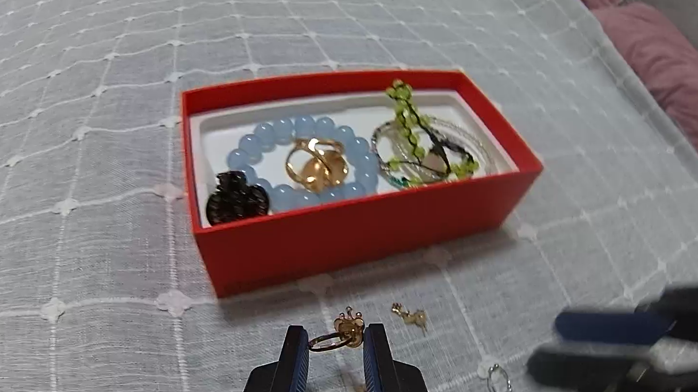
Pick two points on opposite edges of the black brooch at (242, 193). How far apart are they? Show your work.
Physical span ≈ 2.3 cm
Edges: (208, 200), (264, 189)
Span in pixels = √((264 - 208)² + (200 - 189)²) = 57 px
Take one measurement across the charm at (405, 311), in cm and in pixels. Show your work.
Physical span ≈ 2.0 cm
Edges: (392, 303), (426, 323)
Span in pixels = √((426 - 392)² + (323 - 303)²) = 39 px
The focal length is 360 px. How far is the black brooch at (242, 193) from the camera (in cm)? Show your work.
Distance from the camera = focal length · physical span / span in pixels = 360 · 2.3 / 57 = 14.5 cm
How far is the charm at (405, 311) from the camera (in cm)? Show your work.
Distance from the camera = focal length · physical span / span in pixels = 360 · 2.0 / 39 = 18.5 cm
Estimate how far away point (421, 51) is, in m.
0.36
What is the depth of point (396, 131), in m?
0.19
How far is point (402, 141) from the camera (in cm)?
19.0
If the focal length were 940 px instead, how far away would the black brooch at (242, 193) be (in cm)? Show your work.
Distance from the camera = focal length · physical span / span in pixels = 940 · 2.3 / 57 = 37.9 cm
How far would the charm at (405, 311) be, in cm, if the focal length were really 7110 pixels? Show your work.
Distance from the camera = focal length · physical span / span in pixels = 7110 · 2.0 / 39 = 364.6 cm
